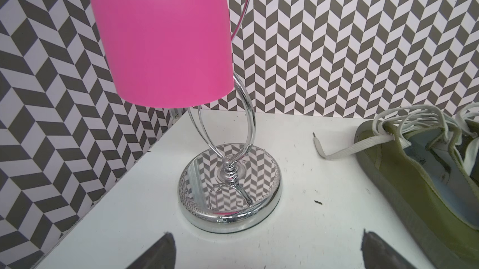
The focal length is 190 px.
1. Is the fingertip distance to the olive green shoe located at (461, 252) shorter than 40 centimetres?
yes
